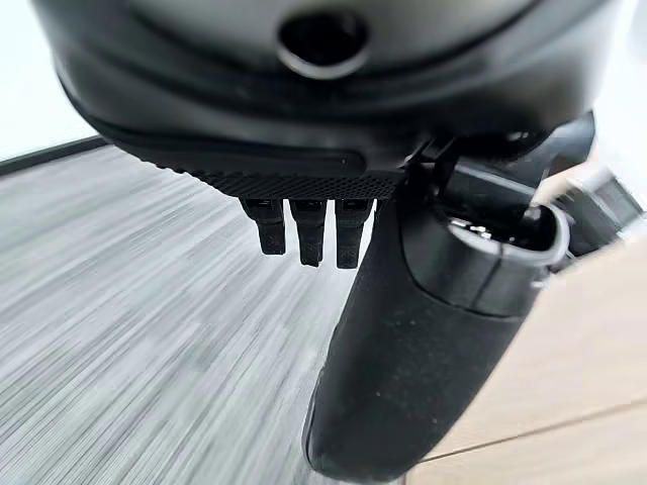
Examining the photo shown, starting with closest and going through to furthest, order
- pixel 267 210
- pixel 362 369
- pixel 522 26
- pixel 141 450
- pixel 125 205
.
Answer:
pixel 522 26, pixel 362 369, pixel 267 210, pixel 141 450, pixel 125 205

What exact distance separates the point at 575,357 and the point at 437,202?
2.186 ft

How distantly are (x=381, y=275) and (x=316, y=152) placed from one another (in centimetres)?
2.8

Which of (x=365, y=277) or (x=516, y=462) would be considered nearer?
(x=365, y=277)

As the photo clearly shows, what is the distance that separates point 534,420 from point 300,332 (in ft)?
1.589

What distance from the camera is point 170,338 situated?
562 mm

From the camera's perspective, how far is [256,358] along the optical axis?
2.079 ft

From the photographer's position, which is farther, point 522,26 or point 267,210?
point 267,210

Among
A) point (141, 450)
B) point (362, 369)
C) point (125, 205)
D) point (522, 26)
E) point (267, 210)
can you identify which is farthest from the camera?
point (125, 205)

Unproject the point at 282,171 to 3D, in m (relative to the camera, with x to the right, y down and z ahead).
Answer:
(-0.012, -0.018, 0.066)

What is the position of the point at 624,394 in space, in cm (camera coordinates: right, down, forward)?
(42.6, 20.9, 45.3)

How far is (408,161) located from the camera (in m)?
0.064

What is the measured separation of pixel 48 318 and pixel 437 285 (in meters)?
0.647

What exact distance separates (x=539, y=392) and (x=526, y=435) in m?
0.081

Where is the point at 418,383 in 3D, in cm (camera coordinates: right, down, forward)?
(1.5, 2.5, 5.9)

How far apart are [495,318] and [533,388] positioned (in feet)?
2.170

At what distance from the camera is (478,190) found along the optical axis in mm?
59

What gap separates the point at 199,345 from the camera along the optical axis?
1.919 feet

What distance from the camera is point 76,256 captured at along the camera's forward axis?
1.813ft

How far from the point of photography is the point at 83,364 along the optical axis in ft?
1.560

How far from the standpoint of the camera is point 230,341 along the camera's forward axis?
623 mm

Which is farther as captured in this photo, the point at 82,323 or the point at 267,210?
the point at 82,323

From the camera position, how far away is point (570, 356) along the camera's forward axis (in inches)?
22.04
